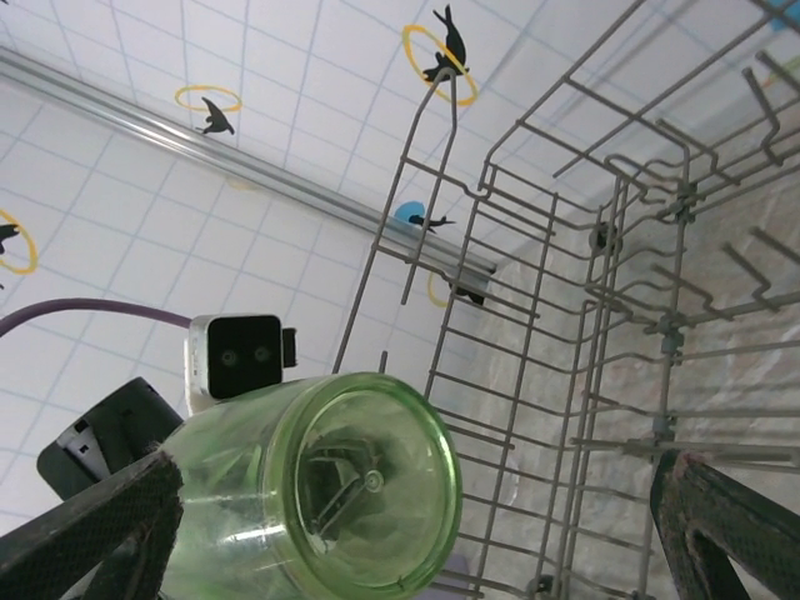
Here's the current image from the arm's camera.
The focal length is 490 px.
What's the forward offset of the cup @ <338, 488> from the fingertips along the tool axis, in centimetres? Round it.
Roughly 3 centimetres ahead of the tips.
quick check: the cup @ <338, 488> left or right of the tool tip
Left.
